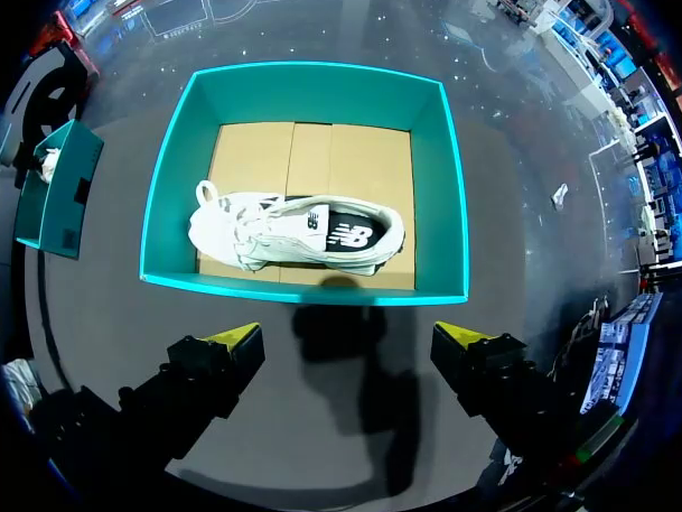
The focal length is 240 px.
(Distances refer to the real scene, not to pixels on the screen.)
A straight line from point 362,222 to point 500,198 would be 320 mm long.
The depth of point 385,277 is 359 mm.
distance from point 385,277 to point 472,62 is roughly 677 mm
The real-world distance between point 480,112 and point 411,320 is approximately 500 mm.
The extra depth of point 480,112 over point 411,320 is 56 mm.
